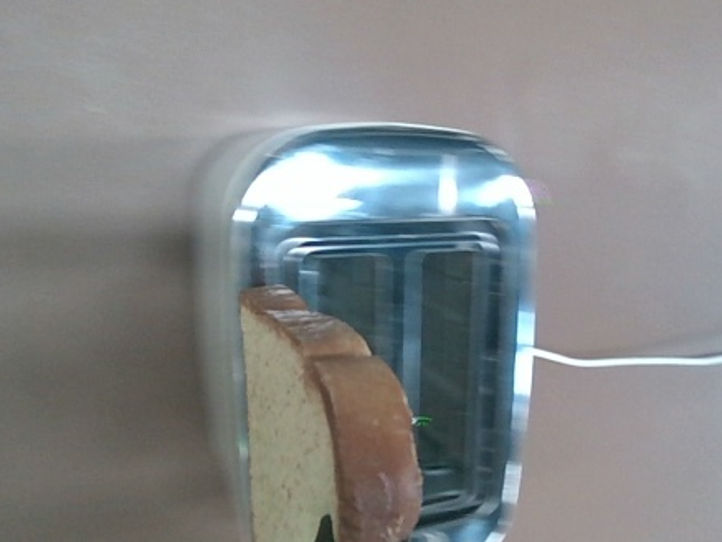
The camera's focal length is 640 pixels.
What margin of depth does point (70,380) have over point (283,400) in meters? Use a full sentence.

The distance from the camera to point (70,380) exceeds that to point (283,400) by 0.260 m.

Find the distance between point (580,404) and the camera. I need it in meters. Use a full sentence.

From the viewpoint of this photo, point (580,404) is 0.593 m away.

Which is closer to the camera if you compare point (385,415) and point (139,42)? Use a full sentence.

Measured from the camera, the closer of point (385,415) and point (139,42) is point (385,415).

Along the viewing direction, how far away is point (450,263) in meters? Use a full sentence.

The estimated depth of point (450,263) from the camera is 0.337 m.

